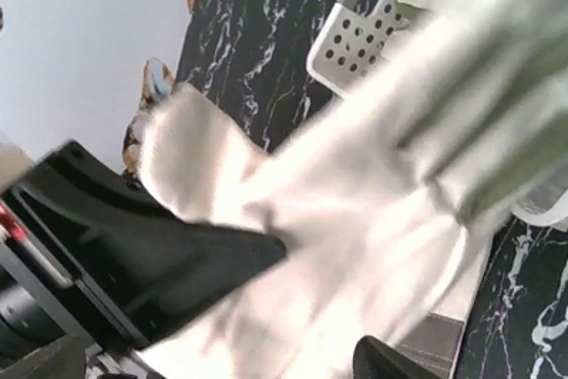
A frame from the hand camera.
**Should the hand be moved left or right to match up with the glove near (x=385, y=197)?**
The answer is right.

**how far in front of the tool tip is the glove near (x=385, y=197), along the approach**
About 3.9 inches along the axis.

